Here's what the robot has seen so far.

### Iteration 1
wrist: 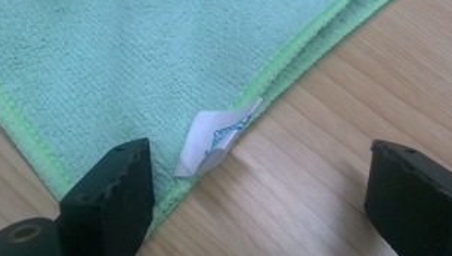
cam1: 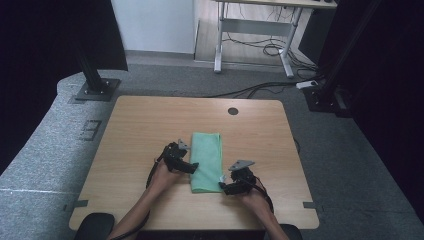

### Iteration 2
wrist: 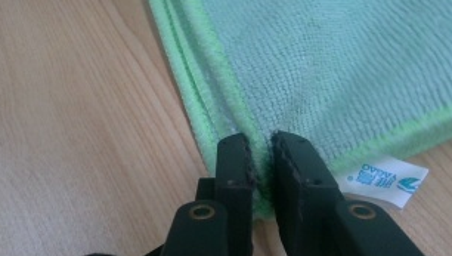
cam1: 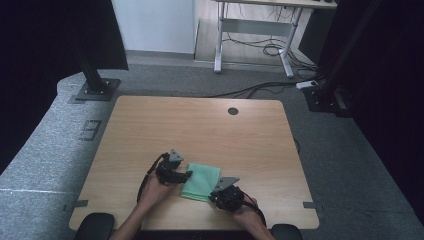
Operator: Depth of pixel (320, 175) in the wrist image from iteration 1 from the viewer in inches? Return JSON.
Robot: {"result_in": 4.3}
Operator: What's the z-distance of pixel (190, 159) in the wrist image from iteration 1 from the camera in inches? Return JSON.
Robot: {"result_in": 3.9}
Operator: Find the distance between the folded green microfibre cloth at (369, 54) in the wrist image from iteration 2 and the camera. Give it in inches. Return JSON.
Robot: {"result_in": 4.5}
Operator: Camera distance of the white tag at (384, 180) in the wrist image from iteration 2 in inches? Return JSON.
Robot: {"result_in": 3.8}
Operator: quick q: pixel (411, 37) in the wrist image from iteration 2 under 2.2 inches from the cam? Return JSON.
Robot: {"result": false}
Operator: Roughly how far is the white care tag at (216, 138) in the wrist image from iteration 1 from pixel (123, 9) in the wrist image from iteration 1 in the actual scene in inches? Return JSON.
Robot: {"result_in": 2.6}
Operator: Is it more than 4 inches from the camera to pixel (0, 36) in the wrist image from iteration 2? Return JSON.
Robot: {"result": true}
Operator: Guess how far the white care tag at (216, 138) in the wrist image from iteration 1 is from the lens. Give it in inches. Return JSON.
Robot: {"result_in": 4.3}
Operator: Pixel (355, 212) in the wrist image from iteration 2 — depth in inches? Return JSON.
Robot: {"result_in": 2.6}
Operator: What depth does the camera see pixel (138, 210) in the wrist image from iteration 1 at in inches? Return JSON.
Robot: {"result_in": 3.1}
